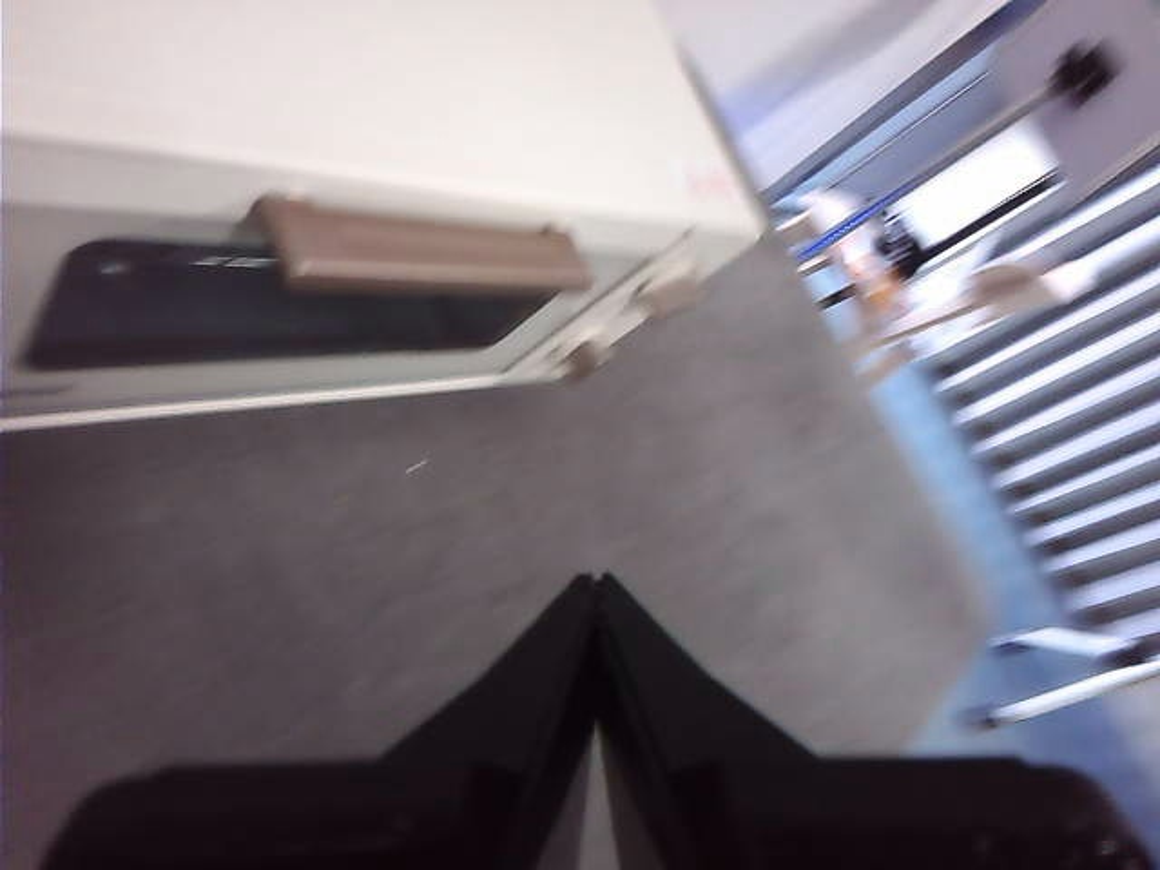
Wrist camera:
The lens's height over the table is 14.9 inches.
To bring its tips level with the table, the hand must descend 11.4 inches.
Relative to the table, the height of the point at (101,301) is 4.9 inches.
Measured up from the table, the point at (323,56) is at 8.1 inches.
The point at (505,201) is 7.9 inches above the table.
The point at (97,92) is 8.0 inches above the table.
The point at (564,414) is 0.0 inches above the table.
